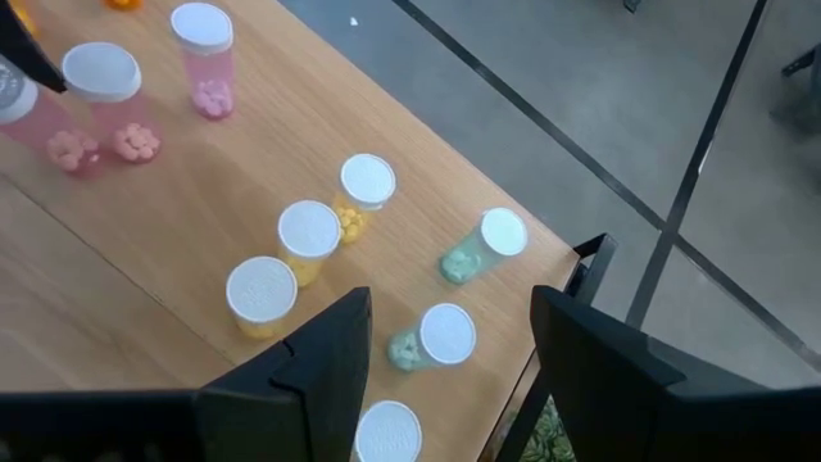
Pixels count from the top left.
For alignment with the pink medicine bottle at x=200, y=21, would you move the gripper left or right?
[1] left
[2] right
1
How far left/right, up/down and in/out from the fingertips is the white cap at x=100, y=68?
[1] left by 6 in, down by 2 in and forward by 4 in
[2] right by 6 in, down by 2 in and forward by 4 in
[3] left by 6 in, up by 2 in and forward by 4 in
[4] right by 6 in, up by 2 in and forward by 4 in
3
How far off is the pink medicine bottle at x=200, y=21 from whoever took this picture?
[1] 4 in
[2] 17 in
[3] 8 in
3
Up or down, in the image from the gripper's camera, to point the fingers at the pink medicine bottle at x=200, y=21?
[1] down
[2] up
2
